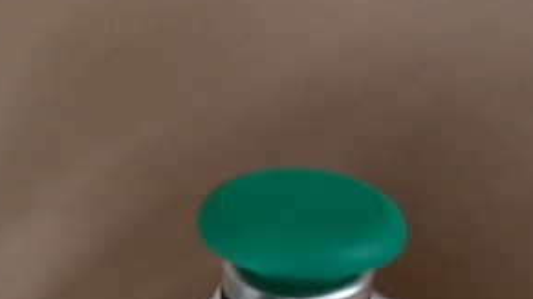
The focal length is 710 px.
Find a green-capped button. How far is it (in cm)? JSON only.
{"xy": [306, 232], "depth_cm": 13.0}
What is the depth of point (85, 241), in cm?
39.6
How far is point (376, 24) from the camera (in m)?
0.346
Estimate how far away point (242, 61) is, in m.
0.358
